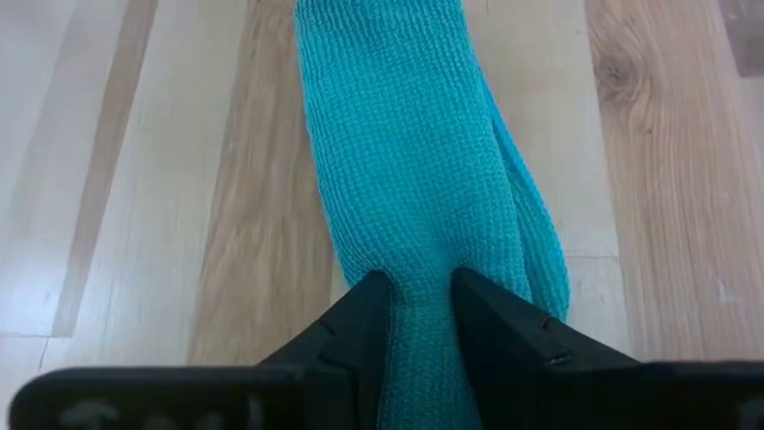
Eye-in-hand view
tool-frame planar TCP move to the teal towel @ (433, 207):
right: 0.2 in, then up: 0.7 in
the teal towel forward offset from fingertips along the gripper's pointing direction:
0.5 in
